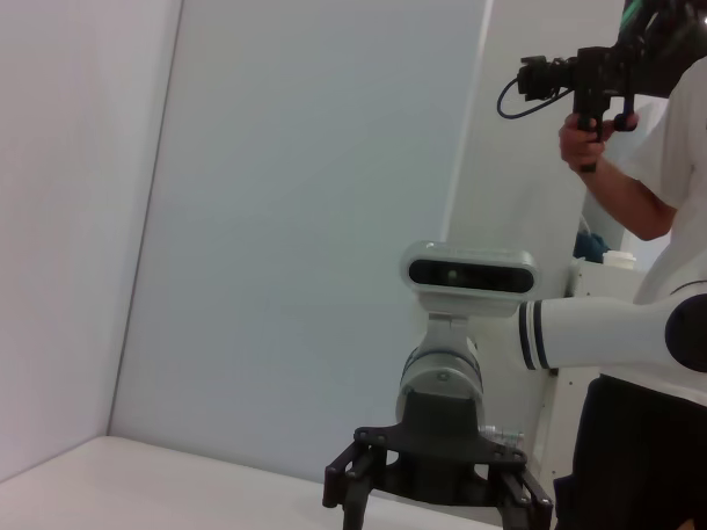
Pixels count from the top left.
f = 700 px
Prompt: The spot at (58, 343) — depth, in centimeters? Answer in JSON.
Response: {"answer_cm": 73.2}

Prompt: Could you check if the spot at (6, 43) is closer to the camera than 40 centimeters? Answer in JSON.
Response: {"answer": false}

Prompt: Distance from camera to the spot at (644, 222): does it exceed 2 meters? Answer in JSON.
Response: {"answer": false}

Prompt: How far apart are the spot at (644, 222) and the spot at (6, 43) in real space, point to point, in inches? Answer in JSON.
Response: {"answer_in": 36.7}

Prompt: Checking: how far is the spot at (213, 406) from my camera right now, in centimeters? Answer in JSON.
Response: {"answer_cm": 87.2}

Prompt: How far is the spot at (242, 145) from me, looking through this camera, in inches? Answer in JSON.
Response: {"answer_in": 33.7}

